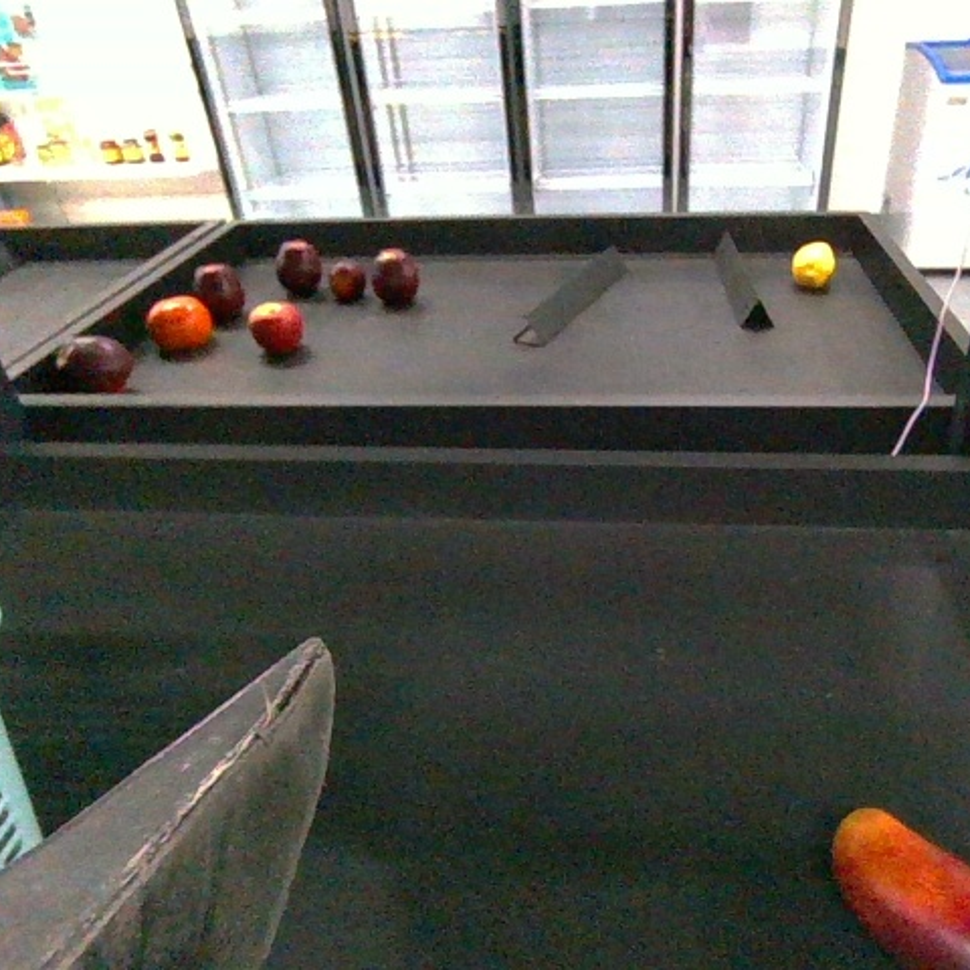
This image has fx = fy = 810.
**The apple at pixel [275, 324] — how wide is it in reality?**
Roughly 75 mm.

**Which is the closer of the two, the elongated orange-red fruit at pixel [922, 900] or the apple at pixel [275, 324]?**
The elongated orange-red fruit.

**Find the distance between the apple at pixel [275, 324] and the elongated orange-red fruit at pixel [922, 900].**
Roughly 1067 mm.

